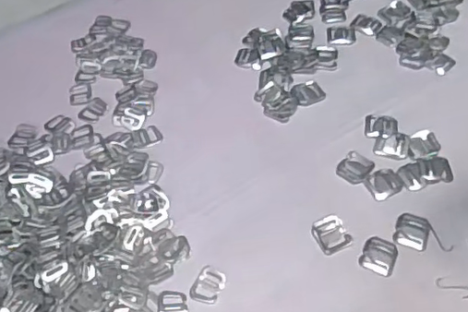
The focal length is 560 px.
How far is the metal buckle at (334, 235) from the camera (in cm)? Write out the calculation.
Endpoints: (321, 219), (340, 250)
Actual size ≈ 3.6 cm
Apparent size = sqrt((340 - 321)^2 + (250 - 219)^2) = 36 px
Depth = focal length * actual size / apparent size = 560 * 3.6 / 36 = 56.0 cm
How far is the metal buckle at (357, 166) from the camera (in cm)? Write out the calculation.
Endpoints: (341, 159), (368, 177)
Actual size ≈ 3.5 cm
Apparent size = sqrt((368 - 341)^2 + (177 - 159)^2) = 32 px
Depth = focal length * actual size / apparent size = 560 * 3.5 / 32 = 61.2 cm
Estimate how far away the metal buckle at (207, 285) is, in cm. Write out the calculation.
Endpoints: (217, 270), (199, 302)
Actual size ≈ 3.4 cm
Apparent size = sqrt((217 - 199)^2 + (302 - 270)^2) = 37 px
Depth = focal length * actual size / apparent size = 560 * 3.4 / 37 = 51.5 cm
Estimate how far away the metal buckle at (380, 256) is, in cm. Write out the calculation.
Endpoints: (362, 249), (395, 262)
Actual size ≈ 3.4 cm
Apparent size = sqrt((395 - 362)^2 + (262 - 249)^2) = 35 px
Depth = focal length * actual size / apparent size = 560 * 3.4 / 35 = 54.4 cm
